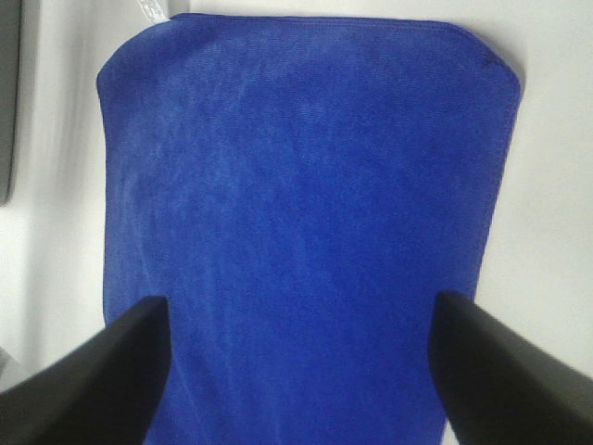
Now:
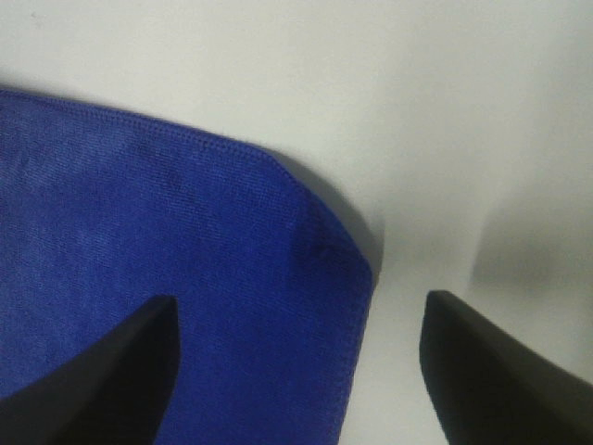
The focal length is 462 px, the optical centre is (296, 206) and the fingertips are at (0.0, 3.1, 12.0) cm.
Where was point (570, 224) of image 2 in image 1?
out of view
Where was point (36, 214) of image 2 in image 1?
[271, 99]
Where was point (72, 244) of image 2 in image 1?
[296, 115]
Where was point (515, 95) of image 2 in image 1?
out of view
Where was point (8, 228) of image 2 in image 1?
[250, 113]
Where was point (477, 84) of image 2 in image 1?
out of view
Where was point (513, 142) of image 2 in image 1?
out of view
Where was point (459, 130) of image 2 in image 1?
out of view
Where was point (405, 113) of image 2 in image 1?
out of view
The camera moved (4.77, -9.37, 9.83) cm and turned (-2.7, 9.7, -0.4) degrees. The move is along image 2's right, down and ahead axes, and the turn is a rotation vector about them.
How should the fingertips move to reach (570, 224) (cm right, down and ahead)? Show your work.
Same point in image 1: out of view, so can't triangulate
Estimated depth ≈ 13.1 cm
Right of the camera = (x - centre x) × depth / focal length = (570 - 296) × 13.1 / 462 = 7.8 cm
Down from the camera = (y - centre y) × depth / focal length = (224 - 206) × 13.1 / 462 = 0.5 cm
From the fingertips = (right, down, depth) - fingertips = (7.8, 0.5, 13.1) - (0.0, 3.1, 12.0) = (7.8, -2.6, 1.1) cm
Would the fingertips close on that exact spot? no
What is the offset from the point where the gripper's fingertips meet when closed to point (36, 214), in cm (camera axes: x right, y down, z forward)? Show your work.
Same point in image 1: (271, 99)
Lens distortion: small
With the camera's turn undone = (271, 99) rotated by (2.7, -9.7, 0.4) degrees = (191, 72)
Parallax in x = 191 - 36 = 155 px
Pixels from centre = 191 - 296 = -105 px
Depth = (focal length × move right - pixels from centre × move ahead) / parallax = (462 × 4.77 - (-105) × 9.83) / 155 = (2203.74 - (-1032.15)) / 155 = 3235.89 / 155 = 20.9 cm
Right of the camera = (x - centre x) × depth / focal length = (36 - 296) × 20.9 / 462 = -11.8 cm
Down from the camera = (y - centre y) × depth / focal length = (214 - 206) × 20.9 / 462 = 0.4 cm
From the fingertips = (right, down, depth) - fingertips = (-11.8, 0.4, 20.9) - (0.0, 3.1, 12.0) = (-11.8, -2.7, 8.9) cm
Would the fingertips close on that exact spot? no
